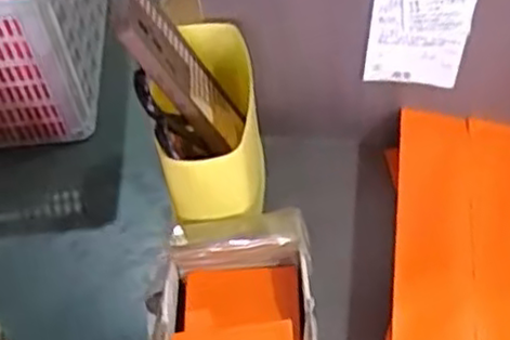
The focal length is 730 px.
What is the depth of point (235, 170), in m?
0.526
